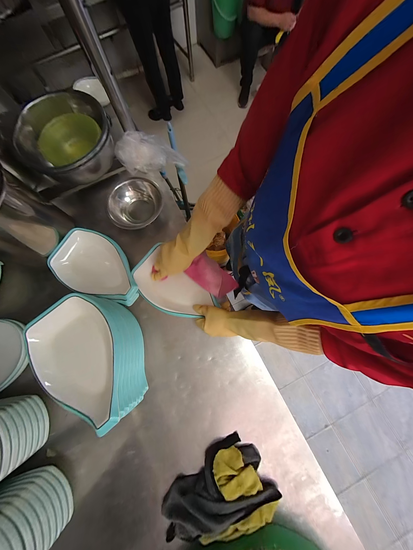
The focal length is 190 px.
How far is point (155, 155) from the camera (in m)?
0.610
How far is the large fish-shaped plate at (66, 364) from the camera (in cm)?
37.1
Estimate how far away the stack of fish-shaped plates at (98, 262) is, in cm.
51.6
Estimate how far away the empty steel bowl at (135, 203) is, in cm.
57.9
